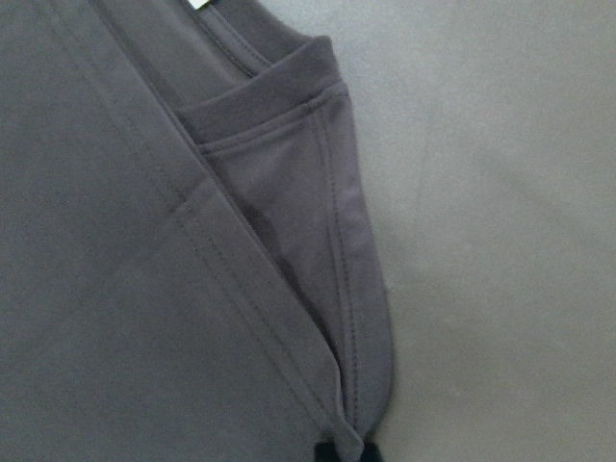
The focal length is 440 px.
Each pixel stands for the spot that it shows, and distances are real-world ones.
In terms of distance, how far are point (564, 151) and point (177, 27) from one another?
15.0 centimetres

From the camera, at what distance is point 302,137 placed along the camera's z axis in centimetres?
16.4

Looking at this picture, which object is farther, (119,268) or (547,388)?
(119,268)

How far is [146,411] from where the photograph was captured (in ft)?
0.558

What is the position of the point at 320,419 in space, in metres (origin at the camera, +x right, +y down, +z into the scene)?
(0.004, 0.065, 0.153)

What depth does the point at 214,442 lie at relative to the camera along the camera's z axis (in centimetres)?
16.4

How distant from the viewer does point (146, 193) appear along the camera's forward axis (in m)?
0.173

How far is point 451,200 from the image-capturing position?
0.503ft

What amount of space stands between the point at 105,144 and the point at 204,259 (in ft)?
0.207

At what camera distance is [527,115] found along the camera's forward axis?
0.497 ft

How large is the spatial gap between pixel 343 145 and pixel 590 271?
92 mm

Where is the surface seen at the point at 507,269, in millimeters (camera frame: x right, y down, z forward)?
(66, 13, 148)

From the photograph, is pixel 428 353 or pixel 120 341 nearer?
pixel 428 353

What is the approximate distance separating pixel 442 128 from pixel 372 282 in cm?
5.9

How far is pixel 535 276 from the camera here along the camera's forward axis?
146 millimetres

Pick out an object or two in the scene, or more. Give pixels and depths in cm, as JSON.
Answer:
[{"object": "shirt", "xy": [143, 241], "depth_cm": 17.1}]

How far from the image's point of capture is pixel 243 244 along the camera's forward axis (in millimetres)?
163
